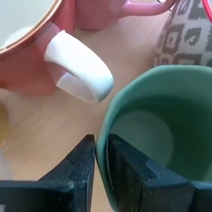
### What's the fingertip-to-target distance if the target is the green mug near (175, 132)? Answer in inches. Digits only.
3.1

